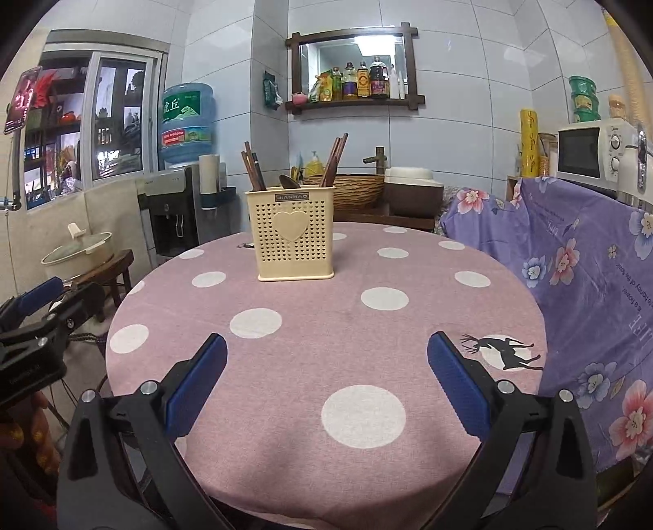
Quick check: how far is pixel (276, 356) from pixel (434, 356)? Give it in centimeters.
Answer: ~19.3 cm
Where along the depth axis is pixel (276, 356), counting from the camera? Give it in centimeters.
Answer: ~25.4 cm
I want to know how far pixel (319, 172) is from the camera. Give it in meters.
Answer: ~1.332 m
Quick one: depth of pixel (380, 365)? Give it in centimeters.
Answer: ~23.7 cm
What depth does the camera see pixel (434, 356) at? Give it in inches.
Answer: ~4.0 in
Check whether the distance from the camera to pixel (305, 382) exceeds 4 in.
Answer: yes
